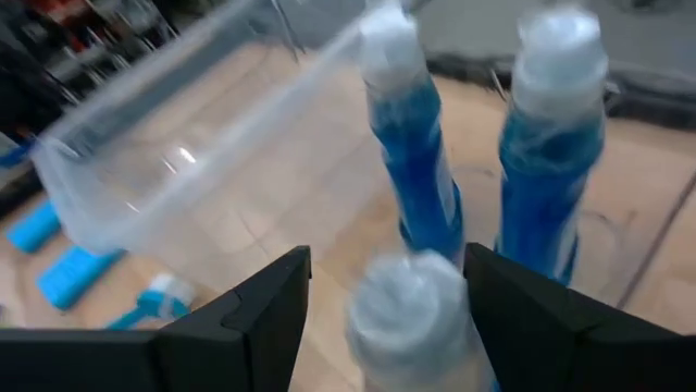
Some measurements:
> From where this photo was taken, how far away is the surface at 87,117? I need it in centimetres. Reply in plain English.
Relative to the camera, the surface at 87,117 sits at a depth of 27.8 cm.
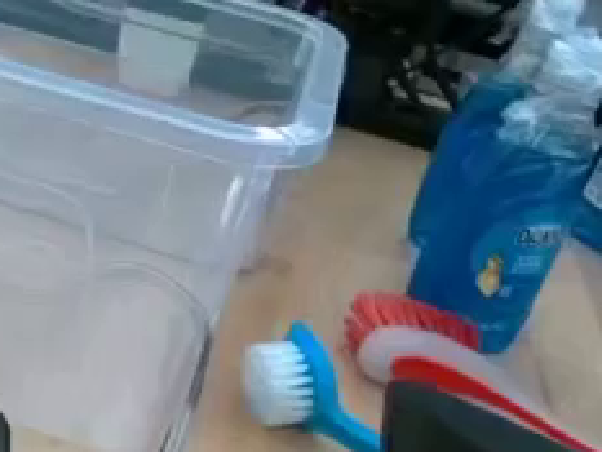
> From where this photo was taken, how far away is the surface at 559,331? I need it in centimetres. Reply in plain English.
Relative to the camera, the surface at 559,331 sits at a depth of 53.2 cm.
